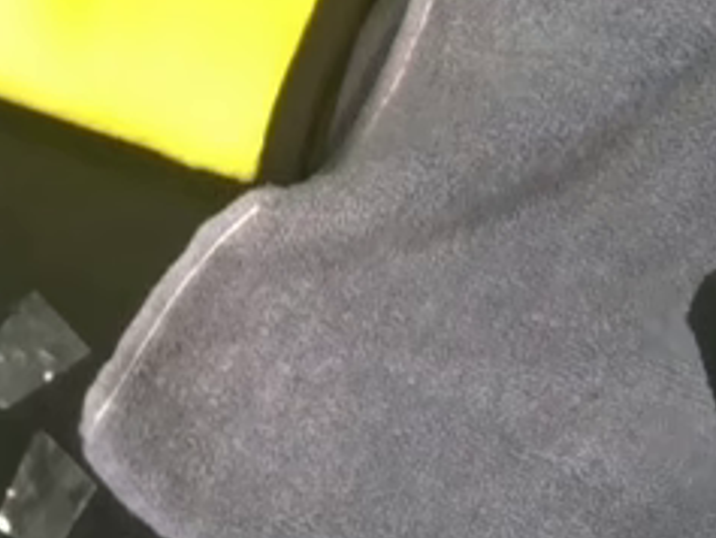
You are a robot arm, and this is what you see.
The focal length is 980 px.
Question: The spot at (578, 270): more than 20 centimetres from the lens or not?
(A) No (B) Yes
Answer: B

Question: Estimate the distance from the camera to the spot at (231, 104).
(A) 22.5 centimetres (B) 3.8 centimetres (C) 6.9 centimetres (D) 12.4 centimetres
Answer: A

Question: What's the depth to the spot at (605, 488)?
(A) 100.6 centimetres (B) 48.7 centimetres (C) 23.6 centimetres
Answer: C

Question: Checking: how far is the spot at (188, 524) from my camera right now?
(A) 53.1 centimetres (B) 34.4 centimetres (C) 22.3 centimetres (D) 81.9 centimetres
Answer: C

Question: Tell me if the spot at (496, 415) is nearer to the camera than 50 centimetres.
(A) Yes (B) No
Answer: A

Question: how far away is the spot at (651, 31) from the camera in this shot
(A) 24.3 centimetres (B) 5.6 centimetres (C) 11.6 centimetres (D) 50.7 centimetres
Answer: A

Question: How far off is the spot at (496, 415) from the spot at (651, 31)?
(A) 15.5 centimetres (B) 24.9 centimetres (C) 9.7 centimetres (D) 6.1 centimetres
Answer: C

